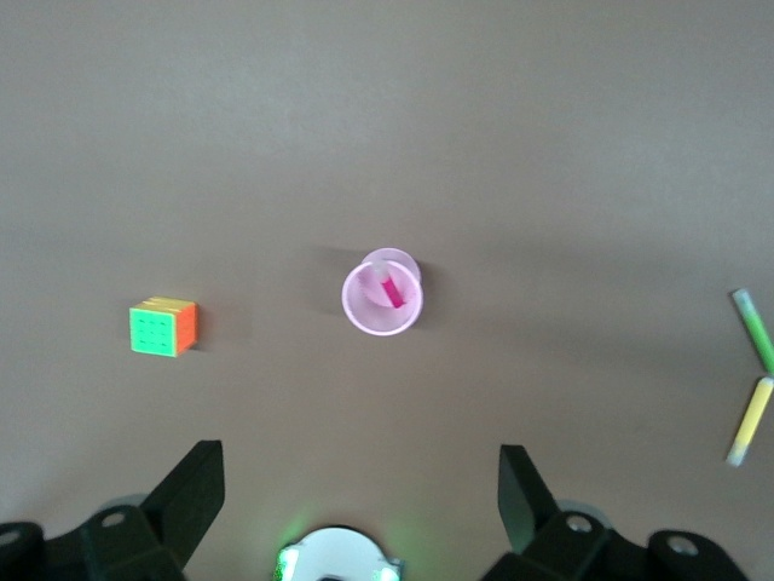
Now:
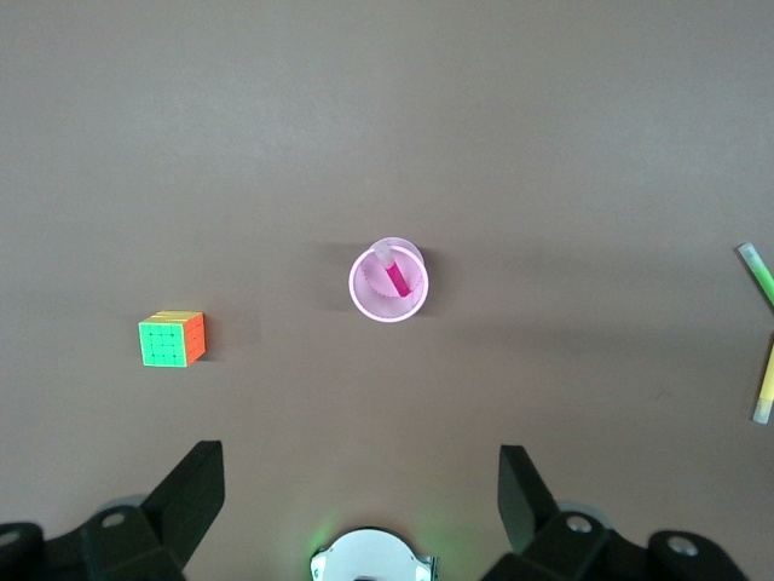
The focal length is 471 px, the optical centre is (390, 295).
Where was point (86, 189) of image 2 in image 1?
[87, 168]
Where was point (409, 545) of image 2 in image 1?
[378, 546]
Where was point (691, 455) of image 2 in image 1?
[662, 488]
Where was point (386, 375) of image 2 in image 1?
[372, 382]
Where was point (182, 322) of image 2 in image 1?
[173, 312]
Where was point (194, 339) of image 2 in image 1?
[184, 329]
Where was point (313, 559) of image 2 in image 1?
[283, 551]
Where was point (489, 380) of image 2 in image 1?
[473, 397]
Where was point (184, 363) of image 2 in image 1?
[172, 353]
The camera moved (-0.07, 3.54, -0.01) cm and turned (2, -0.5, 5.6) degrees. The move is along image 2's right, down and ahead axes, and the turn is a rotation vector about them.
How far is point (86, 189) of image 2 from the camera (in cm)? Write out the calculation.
Match in image 1: (87, 168)
Lens distortion: small
With the camera's turn undone = (87, 168) rotated by (-2, 0.5, -5.6) degrees = (85, 216)
Disparity in y = 216 - 189 = 27 px
Pixels from centre = 216 - 295 = -79 px
Depth = (focal length · move down - pixels from centre · move ahead) / disparity = (471 · 3.54 - (-79) · (-0.01)) / 27 = (1667.34 - 0.79) / 27 = 1666.55 / 27 = 61.7 cm
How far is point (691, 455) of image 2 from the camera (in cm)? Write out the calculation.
Match in image 1: (662, 488)
Lens distortion: small
With the camera's turn undone = (662, 488) rotated by (-2, 0.5, -5.6) degrees = (690, 480)
Disparity in y = 480 - 455 = 25 px
Pixels from centre = 480 - 295 = 185 px
Depth = (focal length · move down - pixels from centre · move ahead) / disparity = (471 · 3.54 - 185 · (-0.01)) / 25 = (1667.34 - (-1.85)) / 25 = 1669.19 / 25 = 66.8 cm
